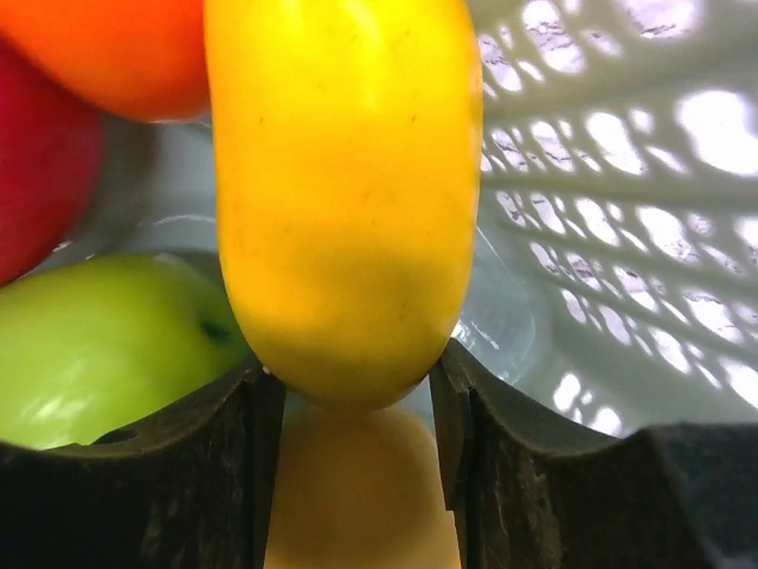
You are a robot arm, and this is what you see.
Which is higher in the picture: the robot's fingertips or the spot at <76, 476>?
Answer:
the robot's fingertips
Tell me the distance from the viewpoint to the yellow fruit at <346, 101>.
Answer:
2.9 inches
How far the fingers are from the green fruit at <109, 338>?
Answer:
2.8 inches
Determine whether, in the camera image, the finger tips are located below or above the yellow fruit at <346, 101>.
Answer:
below
